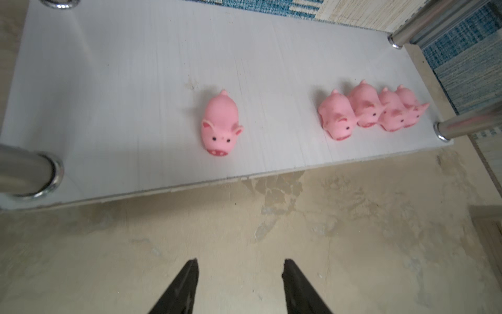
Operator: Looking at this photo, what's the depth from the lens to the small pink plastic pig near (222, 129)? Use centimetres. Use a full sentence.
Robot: The camera is separated from the small pink plastic pig near (222, 129) by 13.7 cm.
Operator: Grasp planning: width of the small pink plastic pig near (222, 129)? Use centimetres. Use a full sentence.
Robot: The small pink plastic pig near (222, 129) is approximately 3.1 cm in width.
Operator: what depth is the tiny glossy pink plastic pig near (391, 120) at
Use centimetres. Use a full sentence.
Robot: Relative to the camera, the tiny glossy pink plastic pig near (391, 120) sits at a depth of 21.2 cm.
